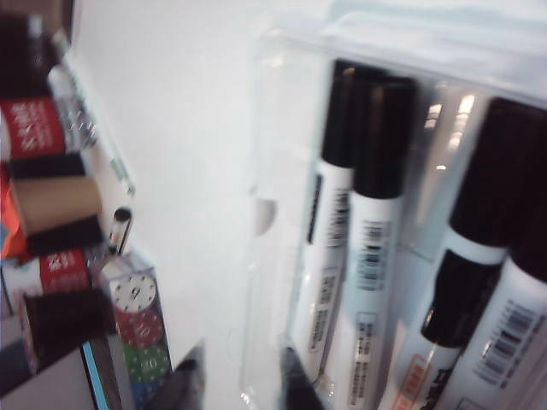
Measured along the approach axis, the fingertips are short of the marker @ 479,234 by 1.2 centimetres.
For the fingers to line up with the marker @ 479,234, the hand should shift 5.5 centimetres to the right.
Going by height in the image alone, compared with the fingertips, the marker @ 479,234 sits higher.
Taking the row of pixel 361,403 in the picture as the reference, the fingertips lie above it.
